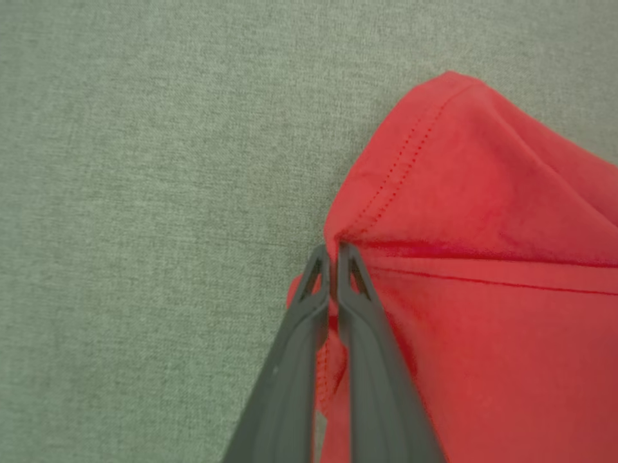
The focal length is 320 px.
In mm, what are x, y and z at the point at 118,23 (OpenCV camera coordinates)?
(-86, -94, 144)

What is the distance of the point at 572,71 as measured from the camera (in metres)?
0.153

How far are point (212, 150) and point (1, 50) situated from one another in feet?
0.352

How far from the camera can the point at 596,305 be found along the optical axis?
11.2 centimetres

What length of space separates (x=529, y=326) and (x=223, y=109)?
5.97 inches

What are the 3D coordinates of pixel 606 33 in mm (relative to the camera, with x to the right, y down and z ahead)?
(169, -114, 163)

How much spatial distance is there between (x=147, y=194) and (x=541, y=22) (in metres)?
0.216

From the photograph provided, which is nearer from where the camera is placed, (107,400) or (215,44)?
(107,400)

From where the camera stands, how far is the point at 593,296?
114 mm

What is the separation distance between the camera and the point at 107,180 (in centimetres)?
12.9

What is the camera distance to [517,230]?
0.123 m

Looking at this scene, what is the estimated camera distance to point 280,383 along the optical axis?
0.200ft

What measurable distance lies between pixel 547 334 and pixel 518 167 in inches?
2.58

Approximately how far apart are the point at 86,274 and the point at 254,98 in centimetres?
9.8

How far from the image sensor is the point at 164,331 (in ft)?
0.395

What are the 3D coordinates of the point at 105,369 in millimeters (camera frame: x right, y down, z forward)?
(-77, 52, 118)

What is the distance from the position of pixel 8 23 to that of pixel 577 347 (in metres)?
0.280

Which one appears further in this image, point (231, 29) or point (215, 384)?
point (231, 29)

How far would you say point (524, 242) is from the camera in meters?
0.124

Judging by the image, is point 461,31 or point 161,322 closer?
point 161,322

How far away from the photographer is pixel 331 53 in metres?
0.145
